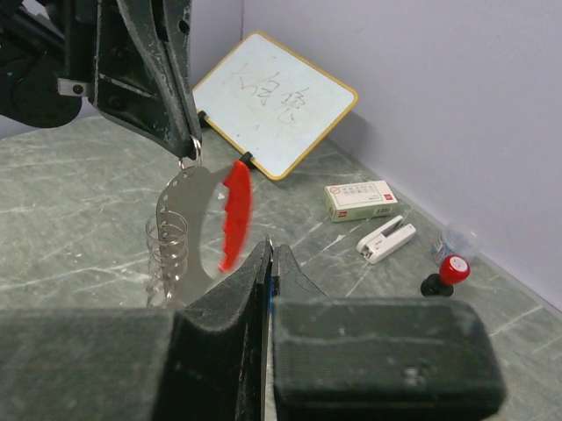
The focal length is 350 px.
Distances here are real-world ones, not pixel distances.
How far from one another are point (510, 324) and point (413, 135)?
331 millimetres

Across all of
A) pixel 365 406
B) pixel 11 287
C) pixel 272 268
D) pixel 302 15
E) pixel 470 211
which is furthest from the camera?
pixel 302 15

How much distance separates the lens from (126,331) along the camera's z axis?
1.28 inches

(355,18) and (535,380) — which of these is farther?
(355,18)

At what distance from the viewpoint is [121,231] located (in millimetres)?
502

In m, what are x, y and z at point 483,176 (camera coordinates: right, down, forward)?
(0.308, -0.049, 0.540)

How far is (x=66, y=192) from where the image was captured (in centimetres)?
53.6

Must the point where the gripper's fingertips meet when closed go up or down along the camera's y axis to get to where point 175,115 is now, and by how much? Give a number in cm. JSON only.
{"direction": "up", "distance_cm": 6.8}

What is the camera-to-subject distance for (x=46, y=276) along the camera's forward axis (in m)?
0.44

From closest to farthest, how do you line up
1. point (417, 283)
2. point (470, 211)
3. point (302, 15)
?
point (417, 283)
point (470, 211)
point (302, 15)

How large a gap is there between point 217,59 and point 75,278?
60.0 centimetres

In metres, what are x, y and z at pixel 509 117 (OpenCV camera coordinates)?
(0.310, -0.126, 0.477)

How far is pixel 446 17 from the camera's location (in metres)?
0.48

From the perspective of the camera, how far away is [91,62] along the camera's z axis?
0.713 ft

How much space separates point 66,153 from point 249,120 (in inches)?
12.78

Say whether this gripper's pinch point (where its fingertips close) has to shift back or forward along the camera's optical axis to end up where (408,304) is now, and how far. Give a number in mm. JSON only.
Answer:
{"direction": "back", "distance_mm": 115}

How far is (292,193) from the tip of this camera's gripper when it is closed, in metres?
0.46

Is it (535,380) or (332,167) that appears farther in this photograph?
(332,167)

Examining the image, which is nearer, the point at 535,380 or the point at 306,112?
the point at 535,380

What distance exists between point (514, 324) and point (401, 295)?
16.4 cm

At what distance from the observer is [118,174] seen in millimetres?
578

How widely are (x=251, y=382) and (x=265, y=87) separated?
0.65 m

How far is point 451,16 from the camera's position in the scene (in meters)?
0.48

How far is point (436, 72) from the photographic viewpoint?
0.53 metres

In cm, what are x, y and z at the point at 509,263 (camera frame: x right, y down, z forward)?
(36.6, 9.1, 56.3)

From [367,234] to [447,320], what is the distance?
546mm

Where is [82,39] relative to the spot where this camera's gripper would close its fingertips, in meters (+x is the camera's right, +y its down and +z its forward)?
(-0.122, -0.120, 0.059)
